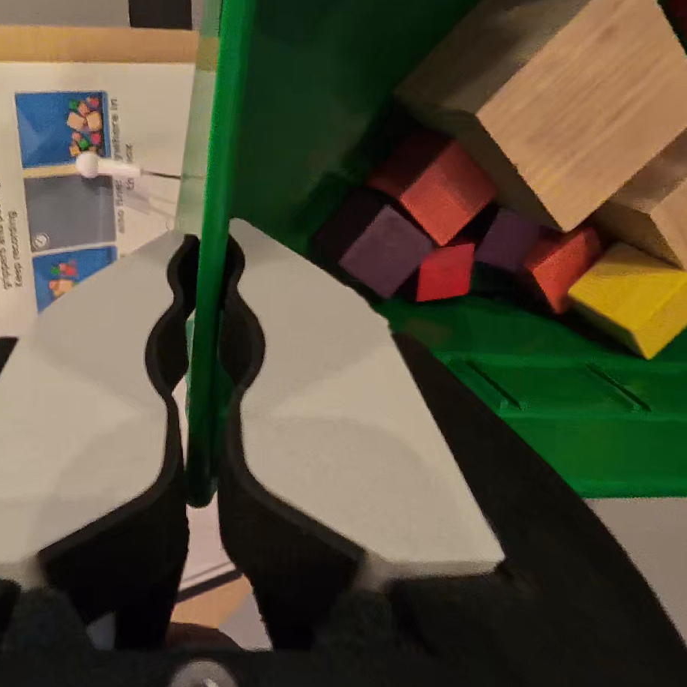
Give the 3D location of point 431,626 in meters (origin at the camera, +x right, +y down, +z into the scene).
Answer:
(0.007, 0.026, 0.064)

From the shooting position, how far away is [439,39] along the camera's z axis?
7.56 inches

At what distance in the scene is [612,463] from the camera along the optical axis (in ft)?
0.589

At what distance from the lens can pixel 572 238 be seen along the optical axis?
8.67 inches

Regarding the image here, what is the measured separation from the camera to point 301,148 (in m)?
0.192

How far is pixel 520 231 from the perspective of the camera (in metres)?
0.218

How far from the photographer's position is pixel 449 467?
0.080 m

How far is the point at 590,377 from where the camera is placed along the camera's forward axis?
0.211 m

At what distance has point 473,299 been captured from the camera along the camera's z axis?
9.38 inches

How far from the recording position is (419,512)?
74 mm

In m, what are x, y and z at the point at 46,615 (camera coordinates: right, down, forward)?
(-0.029, 0.026, 0.056)
